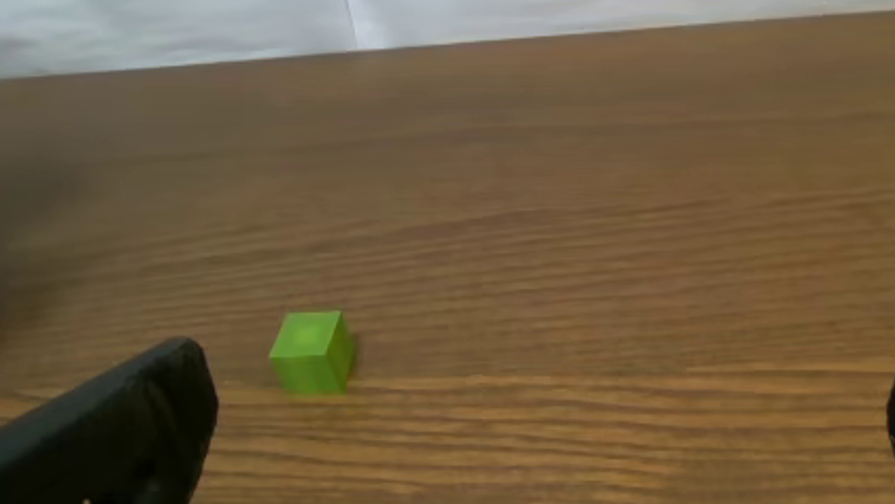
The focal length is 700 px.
To grasp the green cube, the gripper must open about 4 centimeters.
The distance from the camera to the green cube is 30 centimeters.
